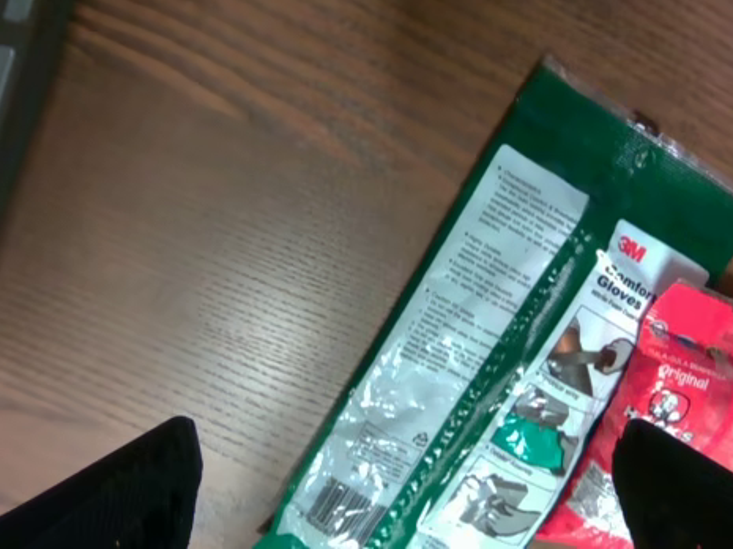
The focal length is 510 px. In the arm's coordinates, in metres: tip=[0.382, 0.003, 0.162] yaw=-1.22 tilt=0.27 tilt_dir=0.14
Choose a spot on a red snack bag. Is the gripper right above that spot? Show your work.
Red snack bag: pixel (727, 380)
Where the gripper would land: (382, 268)
Gap right in the picture ≈ 0.169 m
Gap up in the picture ≈ -0.050 m
Picture right, in the arm's axes = (cos(yaw), sin(yaw)) = (cos(-1.22), sin(-1.22)) = (0.344, -0.939)
Picture up, in the arm's axes = (-sin(yaw), cos(yaw)) = (0.939, 0.344)
Move = gap right × picture right + gap up × picture up = 0.169 × (0.344, -0.939) + (-0.050) × (0.939, 0.344) = (0.011, -0.176) m
Goal = tip + move = (0.382, 0.003) + (0.011, -0.176) = (0.393, -0.173) m
Length of the move = √(0.011² + (-0.176)²) = 0.176 m
Lined up (within 0.02 m)? 0.176 ≥ 0.02, so no
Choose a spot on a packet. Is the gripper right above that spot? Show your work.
Packet: pixel (591, 218)
Where the gripper would land: (382, 268)
Gap right in the picture ≈ 0.103 m
Gap up in the picture ≈ 0.027 m
Picture right, in the arm's axes = (cos(yaw), sin(yaw)) = (cos(-1.22), sin(-1.22)) = (0.344, -0.939)
Picture up, in the arm's axes = (-sin(yaw), cos(yaw)) = (0.939, 0.344)
Move = gap right × picture right + gap up × picture up = 0.103 × (0.344, -0.939) + 0.027 × (0.939, 0.344) = (0.061, -0.087) m
Goal = tip + move = (0.382, 0.003) + (0.061, -0.087) = (0.443, -0.084) m
Length of the move = √(0.061² + (-0.087)²) = 0.106 m
Lined up (within 0.02 m)? 0.106 ≥ 0.02, so no
